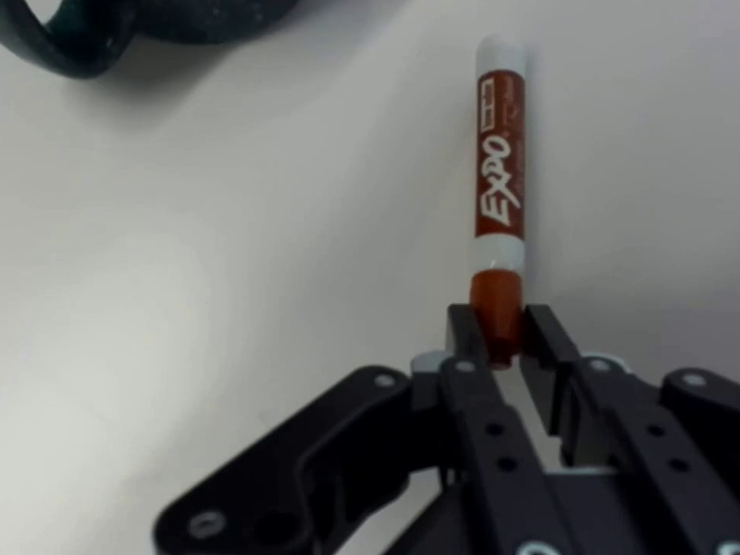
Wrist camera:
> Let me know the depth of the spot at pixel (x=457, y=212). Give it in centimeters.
20.8 cm
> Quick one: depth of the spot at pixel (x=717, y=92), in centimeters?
22.3 cm
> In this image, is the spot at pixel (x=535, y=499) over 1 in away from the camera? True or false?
True
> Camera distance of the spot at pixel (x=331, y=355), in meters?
0.196 m
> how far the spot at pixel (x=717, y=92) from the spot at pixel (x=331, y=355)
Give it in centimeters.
18.6 cm
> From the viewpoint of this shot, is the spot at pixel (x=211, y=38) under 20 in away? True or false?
True
